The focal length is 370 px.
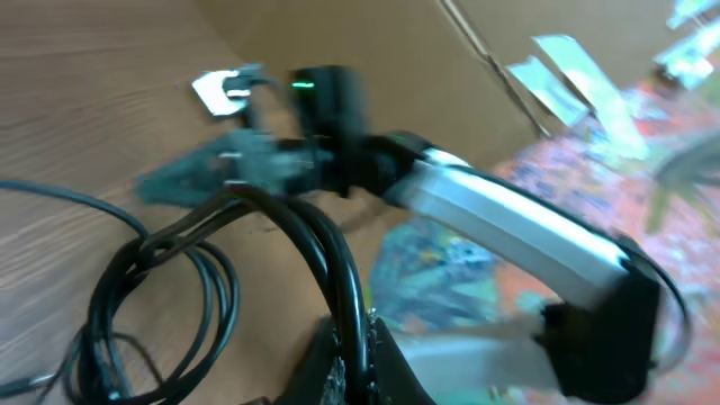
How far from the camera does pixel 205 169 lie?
27.9 centimetres

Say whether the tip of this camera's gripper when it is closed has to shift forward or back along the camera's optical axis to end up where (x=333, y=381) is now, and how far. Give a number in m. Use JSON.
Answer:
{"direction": "back", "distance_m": 0.034}

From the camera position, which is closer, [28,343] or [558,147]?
[28,343]

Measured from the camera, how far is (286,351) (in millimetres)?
553

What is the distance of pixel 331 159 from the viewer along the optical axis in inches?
14.56

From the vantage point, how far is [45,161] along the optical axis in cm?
43.9

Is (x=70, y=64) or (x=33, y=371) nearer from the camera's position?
(x=33, y=371)

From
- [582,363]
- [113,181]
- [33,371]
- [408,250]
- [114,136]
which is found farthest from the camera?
[408,250]

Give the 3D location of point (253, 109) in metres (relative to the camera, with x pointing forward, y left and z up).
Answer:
(0.339, 0.100, 0.087)

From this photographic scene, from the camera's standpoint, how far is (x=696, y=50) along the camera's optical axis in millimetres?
642

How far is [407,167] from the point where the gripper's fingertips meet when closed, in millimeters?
245

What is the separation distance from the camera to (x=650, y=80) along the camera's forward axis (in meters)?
0.68

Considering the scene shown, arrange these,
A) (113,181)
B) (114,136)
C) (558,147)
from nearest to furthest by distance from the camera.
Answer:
1. (113,181)
2. (114,136)
3. (558,147)

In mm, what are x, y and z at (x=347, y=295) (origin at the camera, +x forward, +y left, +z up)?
(81, 3, -20)

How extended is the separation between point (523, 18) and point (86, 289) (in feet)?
2.67

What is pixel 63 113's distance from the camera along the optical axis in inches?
19.16

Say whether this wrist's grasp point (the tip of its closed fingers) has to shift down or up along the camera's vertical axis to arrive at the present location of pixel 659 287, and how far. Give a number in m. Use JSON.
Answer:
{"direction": "down", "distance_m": 0.028}

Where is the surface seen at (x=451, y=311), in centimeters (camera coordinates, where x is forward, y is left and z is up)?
(107.2, -26.6, -31.7)

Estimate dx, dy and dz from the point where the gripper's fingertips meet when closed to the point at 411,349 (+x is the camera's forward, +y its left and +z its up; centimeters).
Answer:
(29.5, -5.4, -12.3)

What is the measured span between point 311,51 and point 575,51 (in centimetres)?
54.5

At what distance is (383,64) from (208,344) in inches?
25.09

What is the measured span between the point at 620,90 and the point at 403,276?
688 millimetres

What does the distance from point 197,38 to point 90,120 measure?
0.37 meters

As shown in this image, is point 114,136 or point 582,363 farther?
point 114,136

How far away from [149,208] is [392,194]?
1.198 ft

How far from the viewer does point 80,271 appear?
0.41m

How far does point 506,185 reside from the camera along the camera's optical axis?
31.8 cm
